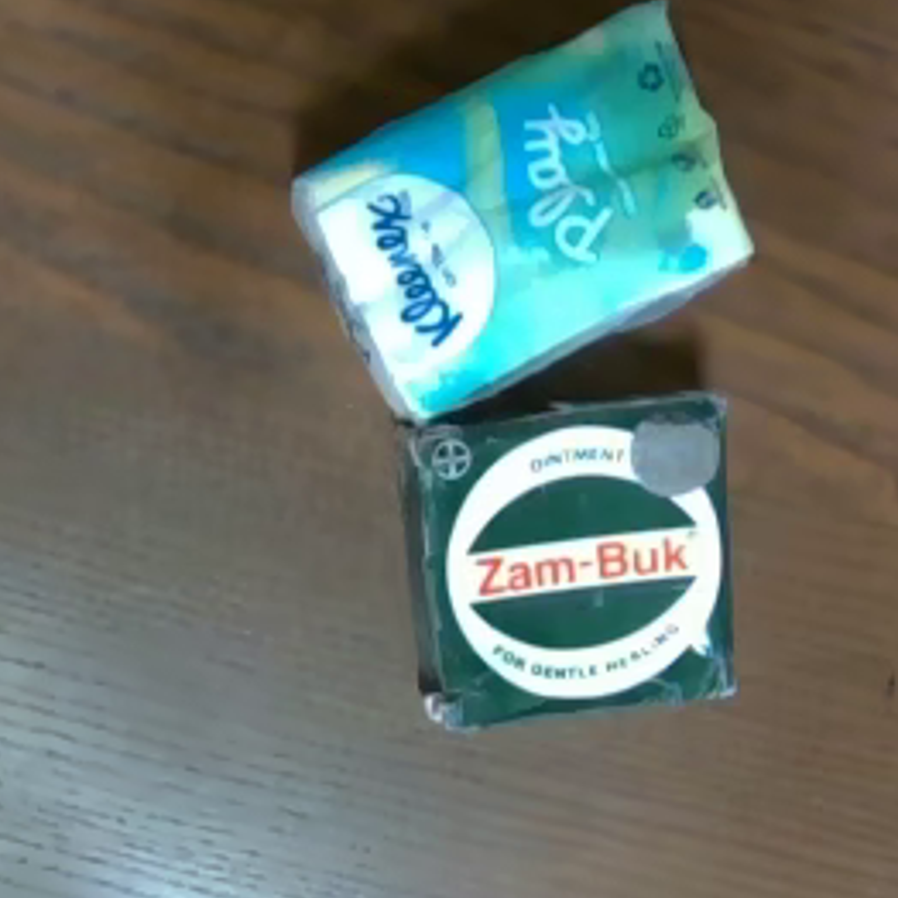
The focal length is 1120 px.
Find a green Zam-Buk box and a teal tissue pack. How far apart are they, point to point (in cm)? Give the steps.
Green Zam-Buk box: pixel (567, 526), depth: about 22.3 cm
Teal tissue pack: pixel (522, 217), depth: about 20.2 cm
Difference across the image: about 5.7 cm
Depth difference = 22.3 - 20.2 = 2.1 cm
Total distance = sqrt(difference across the image^2 + depth difference^2) = sqrt(5.7^2 + 2.1^2) = 6.1 cm
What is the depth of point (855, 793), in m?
0.26
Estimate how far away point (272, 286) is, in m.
0.23
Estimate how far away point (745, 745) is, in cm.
25.9
